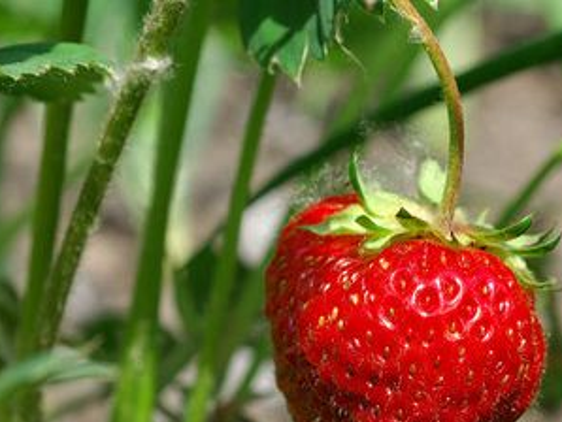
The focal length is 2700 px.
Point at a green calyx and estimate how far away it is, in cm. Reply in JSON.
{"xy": [429, 223], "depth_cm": 31.7}
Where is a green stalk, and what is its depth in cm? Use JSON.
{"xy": [212, 338], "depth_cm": 35.7}
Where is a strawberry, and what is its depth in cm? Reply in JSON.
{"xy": [402, 334], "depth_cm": 30.9}
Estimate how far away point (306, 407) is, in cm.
32.1
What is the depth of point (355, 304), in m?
0.311
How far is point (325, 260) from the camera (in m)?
0.319
